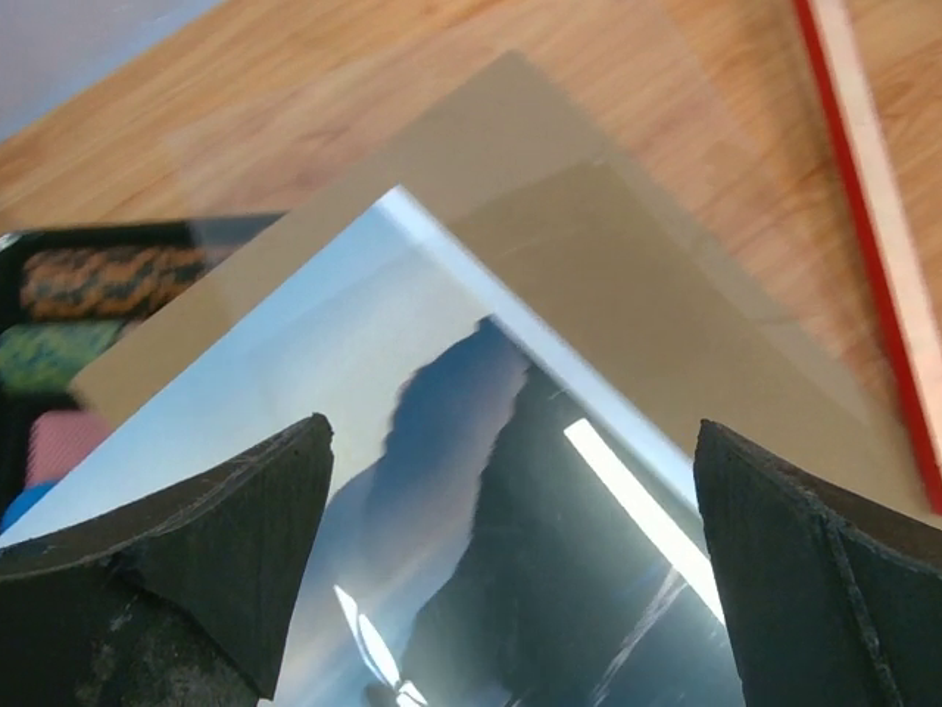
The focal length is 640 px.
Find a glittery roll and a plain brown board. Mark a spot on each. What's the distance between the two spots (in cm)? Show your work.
Glittery roll: pixel (86, 283), depth ≈ 35.1 cm
Plain brown board: pixel (554, 206), depth ≈ 35.3 cm
Gap in the image plane ≈ 26.4 cm
Depth gap = 35.3 - 35.1 = 0.2 cm
Total distance = sqrt(gap in the image plane^2 + depth gap^2) = sqrt(26.4^2 + 0.2^2) = 26.4 cm
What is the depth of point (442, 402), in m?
0.325
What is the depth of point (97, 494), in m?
0.306
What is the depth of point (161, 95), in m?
0.422
